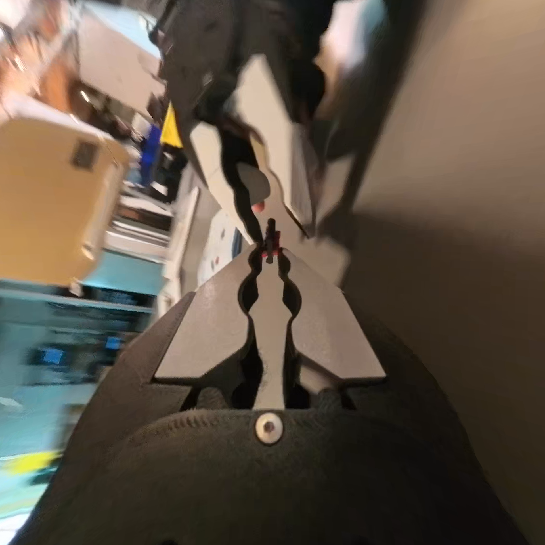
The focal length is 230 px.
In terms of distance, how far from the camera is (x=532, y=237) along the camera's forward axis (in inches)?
3.15

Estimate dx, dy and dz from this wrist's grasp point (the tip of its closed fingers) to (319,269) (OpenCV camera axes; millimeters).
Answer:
(33, 13, 7)

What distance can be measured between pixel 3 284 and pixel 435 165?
5.454 meters

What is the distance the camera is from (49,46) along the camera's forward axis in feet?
13.497

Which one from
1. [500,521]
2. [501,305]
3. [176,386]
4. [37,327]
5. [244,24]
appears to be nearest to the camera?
[500,521]

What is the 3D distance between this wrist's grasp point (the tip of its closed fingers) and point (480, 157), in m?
0.109

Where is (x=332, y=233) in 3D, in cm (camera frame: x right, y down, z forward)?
(4.1, -2.7, 15.8)

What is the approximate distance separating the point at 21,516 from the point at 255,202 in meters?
6.211

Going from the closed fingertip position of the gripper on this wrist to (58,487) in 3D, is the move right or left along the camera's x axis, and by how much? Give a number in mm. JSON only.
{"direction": "left", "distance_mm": 42}

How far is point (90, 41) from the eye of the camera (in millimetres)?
4505

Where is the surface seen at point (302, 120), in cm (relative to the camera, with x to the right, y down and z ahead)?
(1.8, -9.2, 13.7)

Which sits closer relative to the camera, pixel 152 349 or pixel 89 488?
pixel 89 488

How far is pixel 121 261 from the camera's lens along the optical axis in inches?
155.76

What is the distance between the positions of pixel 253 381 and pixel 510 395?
15.5cm

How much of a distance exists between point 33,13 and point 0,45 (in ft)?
2.977

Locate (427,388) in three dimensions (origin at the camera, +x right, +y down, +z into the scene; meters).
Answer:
(0.042, 0.031, 0.062)

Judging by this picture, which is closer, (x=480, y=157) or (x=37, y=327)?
(x=480, y=157)

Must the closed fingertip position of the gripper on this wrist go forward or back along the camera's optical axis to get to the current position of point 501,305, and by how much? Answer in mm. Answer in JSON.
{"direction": "back", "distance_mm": 70}

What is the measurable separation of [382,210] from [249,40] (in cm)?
11.8

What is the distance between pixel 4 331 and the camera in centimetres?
373.3

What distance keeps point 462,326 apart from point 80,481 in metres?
0.123

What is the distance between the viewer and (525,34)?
9.5cm

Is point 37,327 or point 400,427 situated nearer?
point 400,427

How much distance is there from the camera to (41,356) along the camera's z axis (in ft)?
13.162

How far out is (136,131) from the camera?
79.61 inches

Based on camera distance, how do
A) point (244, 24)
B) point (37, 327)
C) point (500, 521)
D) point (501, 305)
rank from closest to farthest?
point (500, 521)
point (501, 305)
point (244, 24)
point (37, 327)

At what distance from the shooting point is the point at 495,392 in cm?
7.8
